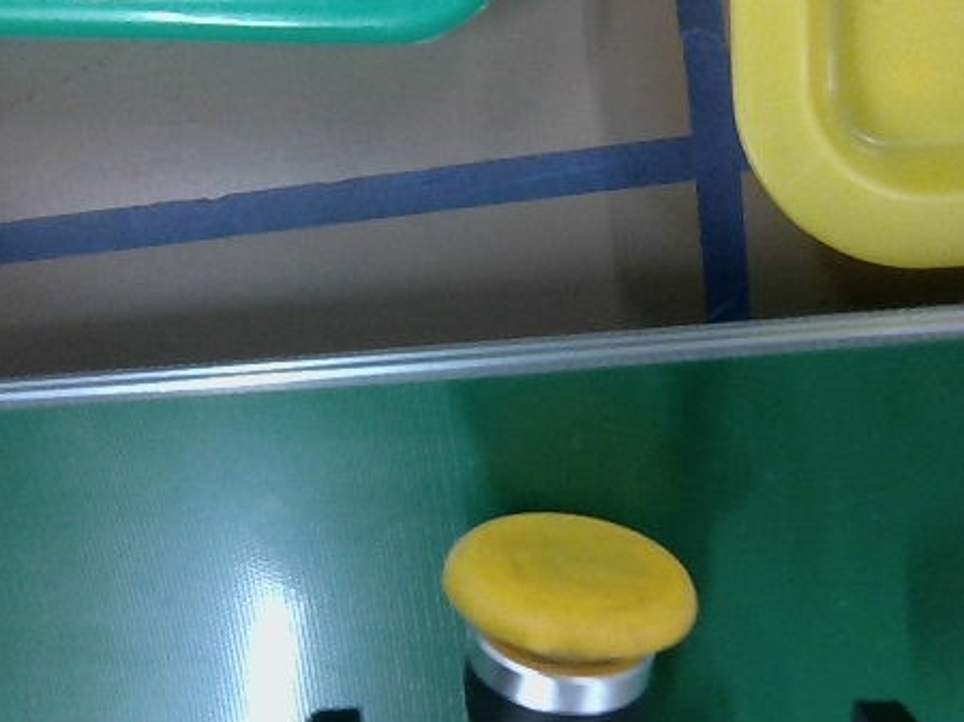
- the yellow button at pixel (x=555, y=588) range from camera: 15.4 centimeters
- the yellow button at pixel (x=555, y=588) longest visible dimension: 3.9 centimeters
